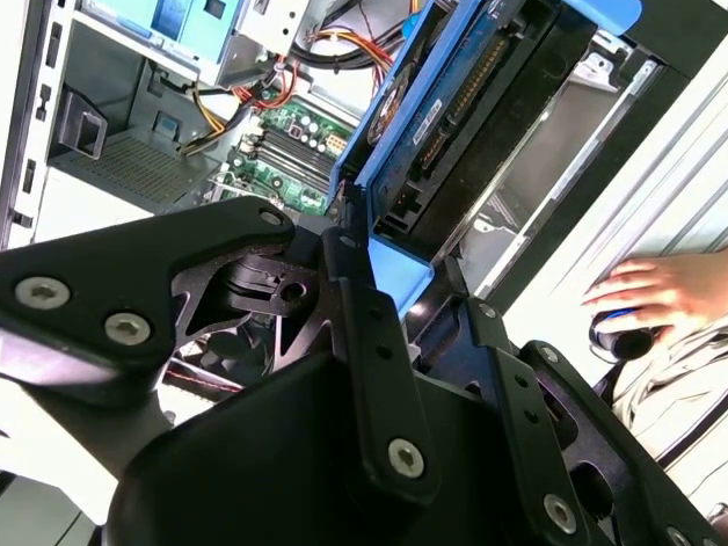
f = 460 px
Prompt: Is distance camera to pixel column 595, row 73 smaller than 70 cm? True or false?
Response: true

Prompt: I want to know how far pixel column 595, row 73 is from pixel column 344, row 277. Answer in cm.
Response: about 26.9 cm

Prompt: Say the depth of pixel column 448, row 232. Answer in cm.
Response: about 14.9 cm

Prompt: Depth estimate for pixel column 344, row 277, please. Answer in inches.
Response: about 4.0 in

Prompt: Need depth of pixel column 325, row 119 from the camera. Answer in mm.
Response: about 432 mm

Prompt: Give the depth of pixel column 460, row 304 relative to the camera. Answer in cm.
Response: about 13.2 cm

